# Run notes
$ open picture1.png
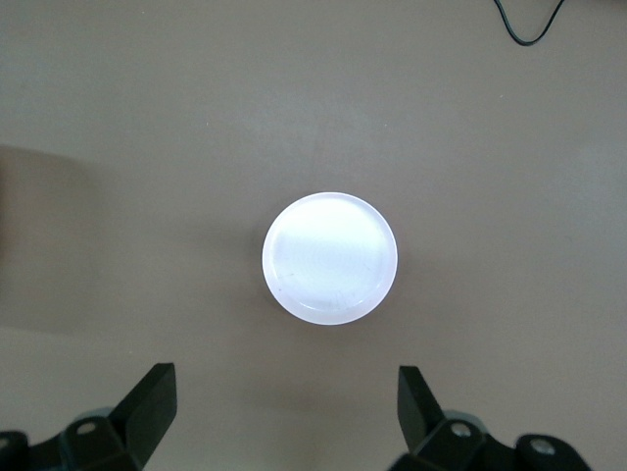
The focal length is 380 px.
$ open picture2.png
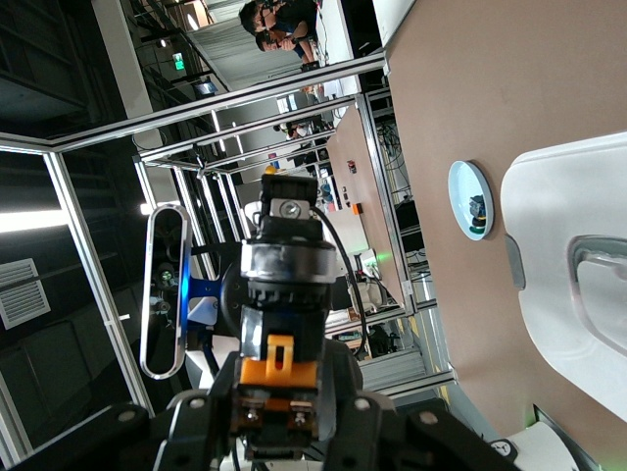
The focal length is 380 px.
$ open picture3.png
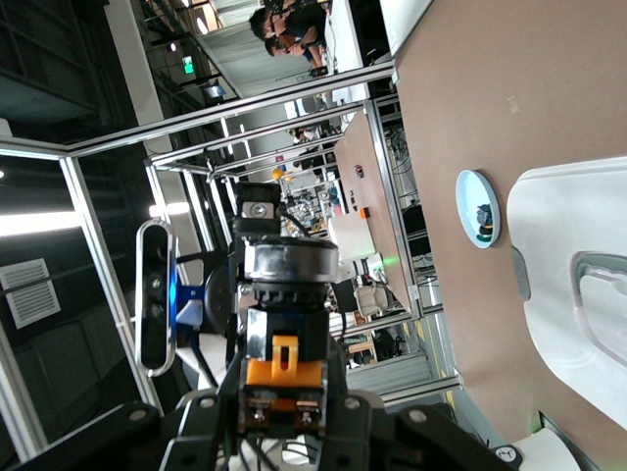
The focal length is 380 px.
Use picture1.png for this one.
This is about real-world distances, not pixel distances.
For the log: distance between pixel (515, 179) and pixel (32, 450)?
I'd say 56.1 centimetres.

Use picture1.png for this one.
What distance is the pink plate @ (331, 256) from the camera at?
I'd say 52.7 centimetres.

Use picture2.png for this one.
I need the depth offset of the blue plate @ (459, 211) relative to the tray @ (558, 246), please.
The blue plate @ (459, 211) is 55.8 centimetres farther back.

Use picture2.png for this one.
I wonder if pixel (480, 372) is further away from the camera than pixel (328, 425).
yes

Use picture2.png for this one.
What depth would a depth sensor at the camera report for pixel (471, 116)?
77.6 centimetres, roughly.

